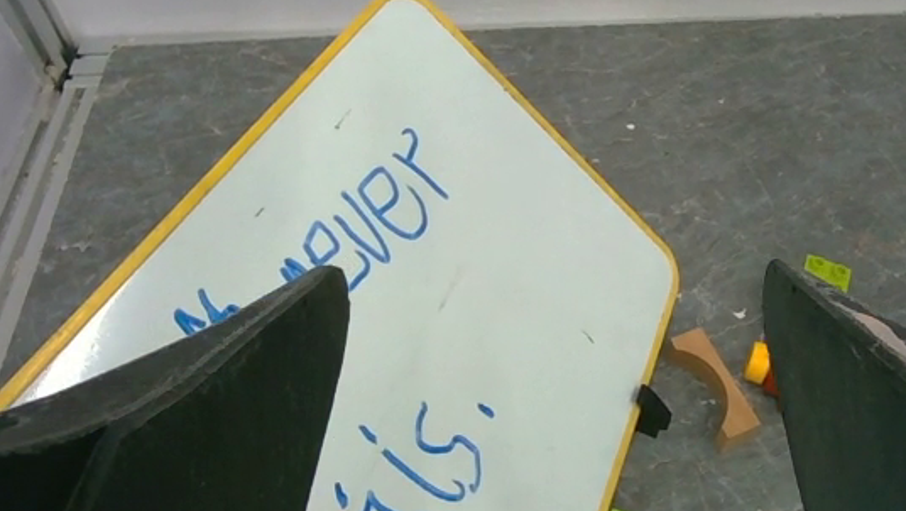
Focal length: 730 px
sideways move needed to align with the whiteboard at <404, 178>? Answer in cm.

8.0 left

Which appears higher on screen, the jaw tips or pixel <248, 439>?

the jaw tips

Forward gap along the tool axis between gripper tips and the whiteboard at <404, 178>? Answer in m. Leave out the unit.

0.171

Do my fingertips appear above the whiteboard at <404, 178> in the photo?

no

